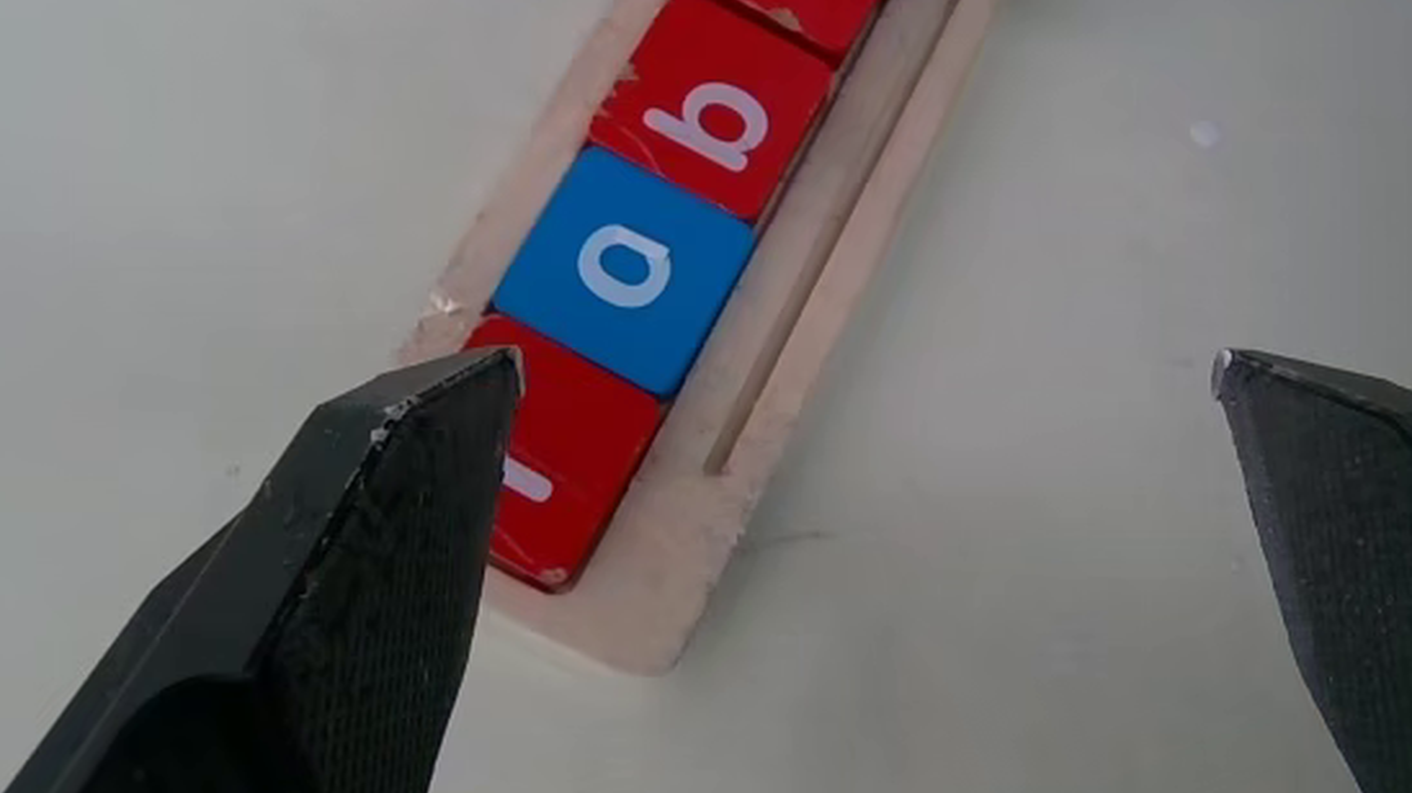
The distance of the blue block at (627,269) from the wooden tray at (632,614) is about 5 cm.
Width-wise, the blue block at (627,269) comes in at 3 cm.
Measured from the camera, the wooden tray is 15 cm away.
